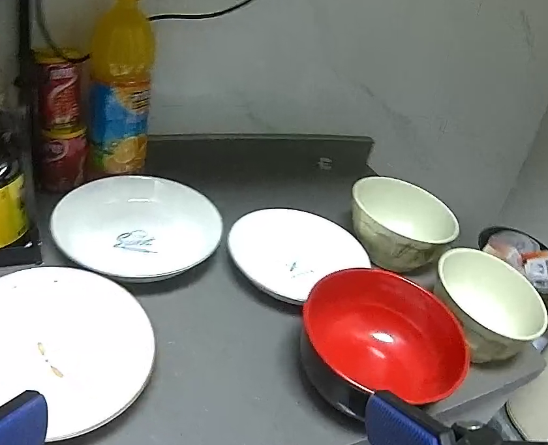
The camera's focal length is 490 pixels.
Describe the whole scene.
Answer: Several white plates and some bowls are set out on a grey surface in front of a pale wall. One bowl is red inside and dark outside, and two others are pale green. A bottle and a stack of red cans stand at the back left.
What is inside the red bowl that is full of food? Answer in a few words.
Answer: Nothing; the red bowl is empty.
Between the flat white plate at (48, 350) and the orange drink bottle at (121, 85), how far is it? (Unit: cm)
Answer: 31.3 cm
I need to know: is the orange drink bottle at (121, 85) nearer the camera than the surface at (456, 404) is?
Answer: No
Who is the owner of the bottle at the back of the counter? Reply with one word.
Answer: Unknown
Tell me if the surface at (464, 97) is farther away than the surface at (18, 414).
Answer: Yes
